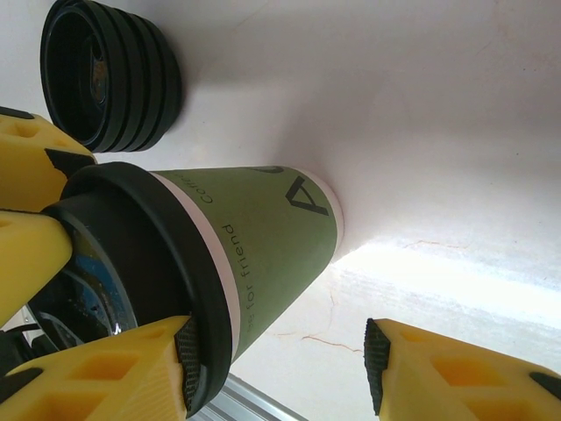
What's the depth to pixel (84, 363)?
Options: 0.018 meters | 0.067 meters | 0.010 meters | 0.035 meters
0.067 meters
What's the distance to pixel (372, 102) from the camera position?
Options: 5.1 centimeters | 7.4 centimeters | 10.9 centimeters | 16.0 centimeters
16.0 centimeters
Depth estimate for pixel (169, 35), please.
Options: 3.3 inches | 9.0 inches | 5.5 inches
9.0 inches
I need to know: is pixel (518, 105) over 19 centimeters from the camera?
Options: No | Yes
No
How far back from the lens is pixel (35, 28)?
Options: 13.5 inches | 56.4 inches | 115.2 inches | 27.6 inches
13.5 inches
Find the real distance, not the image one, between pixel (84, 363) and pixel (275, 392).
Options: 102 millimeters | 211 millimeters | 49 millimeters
211 millimeters
